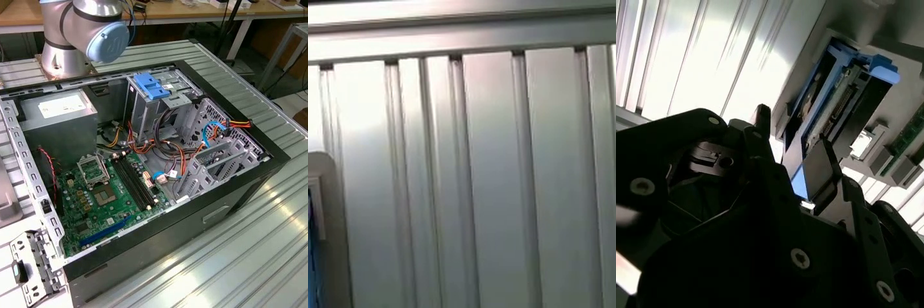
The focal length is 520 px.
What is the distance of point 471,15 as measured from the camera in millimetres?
331

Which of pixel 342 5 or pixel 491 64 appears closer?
pixel 342 5

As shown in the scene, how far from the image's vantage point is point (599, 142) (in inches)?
13.85

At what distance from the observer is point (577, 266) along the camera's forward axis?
34.7cm

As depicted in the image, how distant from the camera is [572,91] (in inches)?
13.70

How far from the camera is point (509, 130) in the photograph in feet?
1.109

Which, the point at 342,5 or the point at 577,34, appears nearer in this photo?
the point at 342,5

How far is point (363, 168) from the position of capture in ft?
1.037

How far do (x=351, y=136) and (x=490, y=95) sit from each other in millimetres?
90

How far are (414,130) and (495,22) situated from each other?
3.32 inches

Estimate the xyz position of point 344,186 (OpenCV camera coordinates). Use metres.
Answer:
(-0.072, 0.020, 0.313)

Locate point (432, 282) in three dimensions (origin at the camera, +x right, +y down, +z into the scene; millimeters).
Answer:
(-19, 80, 325)

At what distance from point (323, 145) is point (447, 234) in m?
0.095

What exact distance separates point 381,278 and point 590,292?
134mm

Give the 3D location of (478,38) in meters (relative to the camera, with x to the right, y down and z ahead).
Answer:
(0.009, -0.071, 0.333)

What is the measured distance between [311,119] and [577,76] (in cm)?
16.9

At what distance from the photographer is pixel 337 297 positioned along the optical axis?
30.6 centimetres

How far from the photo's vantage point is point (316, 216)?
0.947 feet

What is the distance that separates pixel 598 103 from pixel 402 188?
0.136 metres

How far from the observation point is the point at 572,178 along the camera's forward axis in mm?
347
